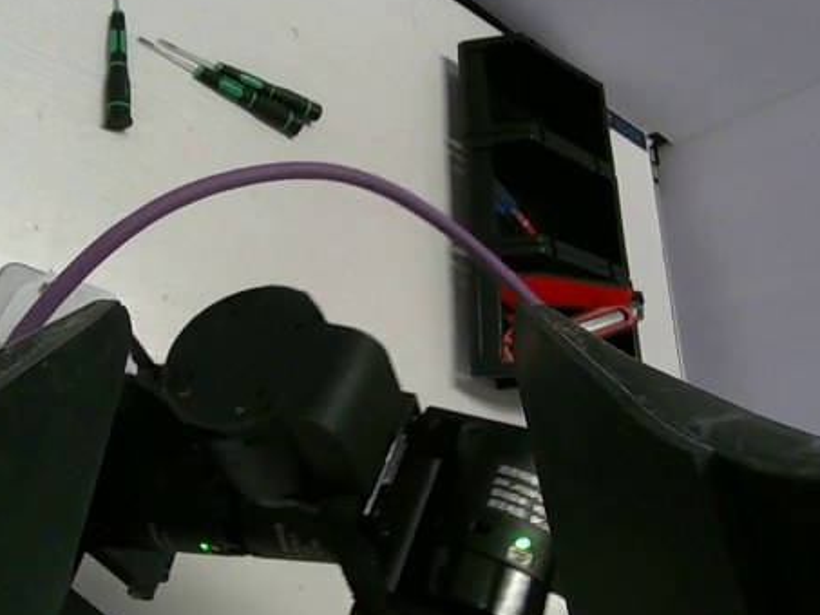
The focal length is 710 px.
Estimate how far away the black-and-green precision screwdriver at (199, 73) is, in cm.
56.1
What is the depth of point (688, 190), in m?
1.02
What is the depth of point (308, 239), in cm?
58.6
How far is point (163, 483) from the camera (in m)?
0.28
